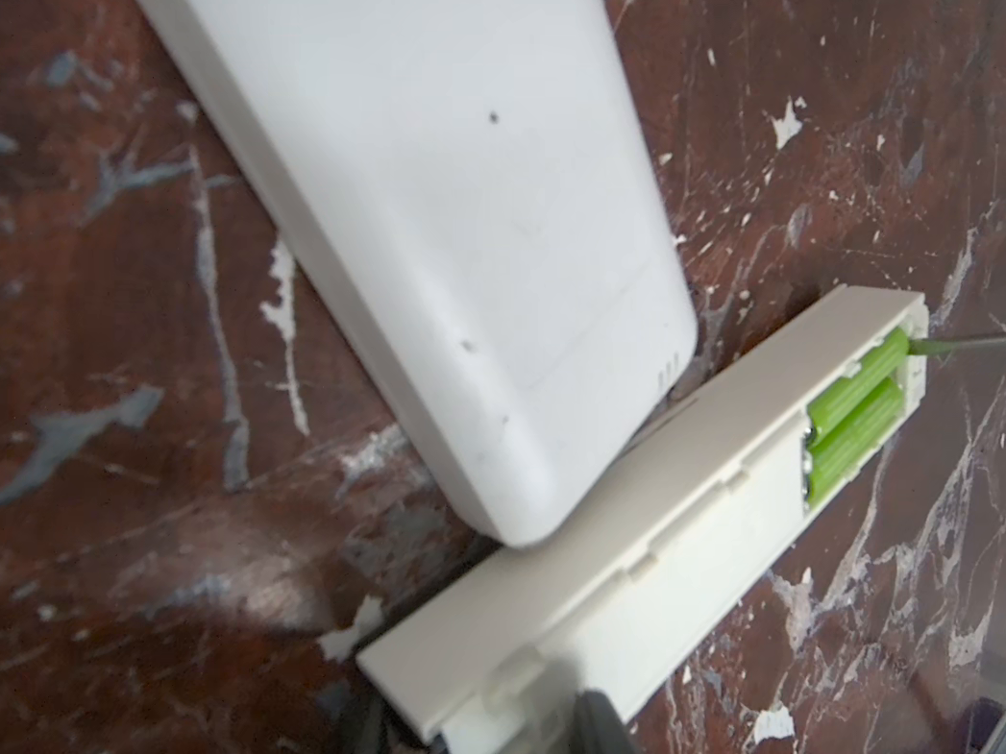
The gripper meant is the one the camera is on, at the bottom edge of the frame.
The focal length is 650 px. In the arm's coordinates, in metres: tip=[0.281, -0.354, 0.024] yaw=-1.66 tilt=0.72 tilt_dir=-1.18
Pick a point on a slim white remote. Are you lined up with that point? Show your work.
Slim white remote: pixel (609, 587)
Where the gripper would land, going straight down: (474, 736)
Gap right in the picture ≈ 0.019 m
Gap up in the picture ≈ 0.019 m
Picture right, in the arm's axes = (cos(yaw), sin(yaw)) = (cos(-1.66), sin(-1.66)) = (-0.089, -0.996)
Picture up, in the arm's axes = (-sin(yaw), cos(yaw)) = (0.996, -0.089)
Move = gap right * picture right + gap up * picture up = 0.019 * (-0.089, -0.996) + 0.019 * (0.996, -0.089) = (0.017, -0.021) m
New position = tip + move = (0.281, -0.354) + (0.017, -0.021) = (0.298, -0.375) m
Length of the move = sqrt(0.017^2 + (-0.021)^2) = 0.027 m
Lined up (within 0.02 m)? 0.027 >= 0.02, so no
